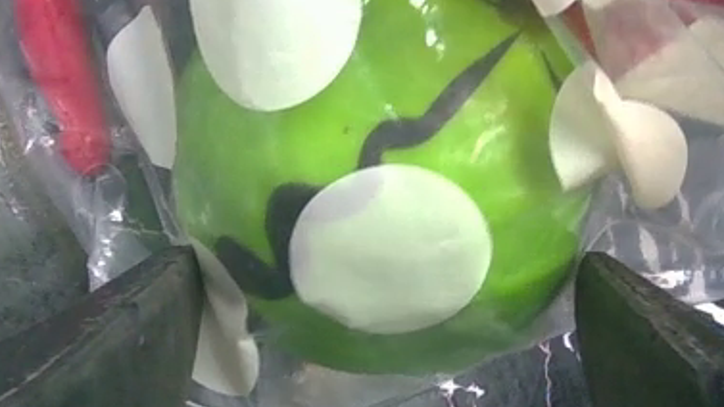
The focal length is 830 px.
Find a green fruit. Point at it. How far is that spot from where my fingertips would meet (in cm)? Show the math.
Where the fingertips would meet: pixel (384, 270), depth ≈ 14.9 cm
Green fruit: pixel (456, 39), depth ≈ 11.0 cm
Ahead = object depth - fingertip depth = 11.0 - 14.9 = -3.9 cm
Right of the fingertips ≈ 1.0 cm
Down from the fingertips ≈ -3.5 cm
Straight-line distance = √(ahead² + right² + down²) = √((-3.9)² + 1.0² + (-3.5)²) = 5.3 cm
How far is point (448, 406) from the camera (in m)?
0.207
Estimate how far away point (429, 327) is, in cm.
11.9
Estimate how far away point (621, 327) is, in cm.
12.1
